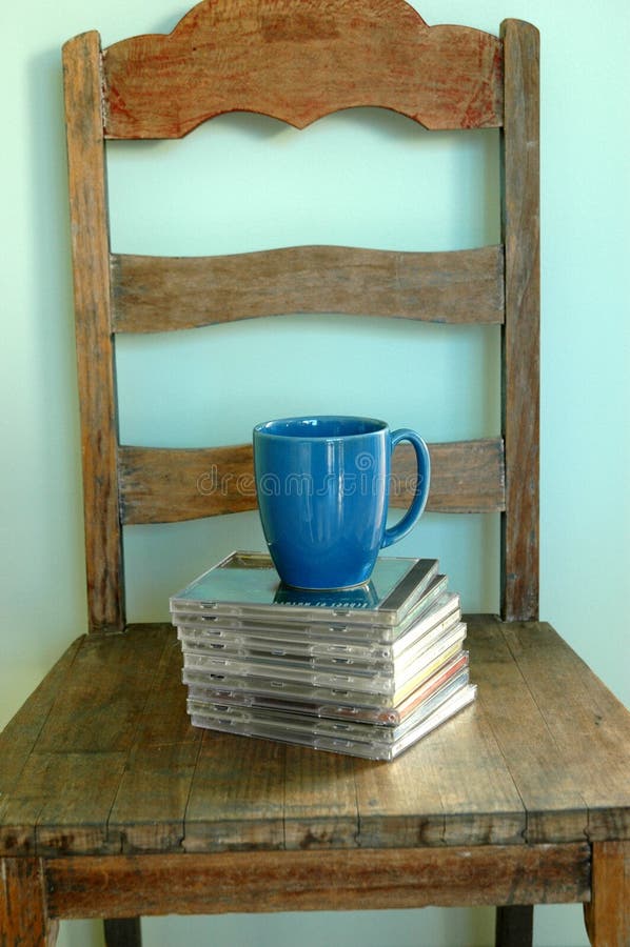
- dist the horizontal chair slat at x=304, y=287 to the stack of cd cases at x=322, y=656: 31.1 cm
- sensor-to-horizontal chair slat at x=304, y=287 distance: 118.9 cm
- Euclidean the surface at x=204, y=311–the blue ceramic mug at x=330, y=495: 22.5 cm
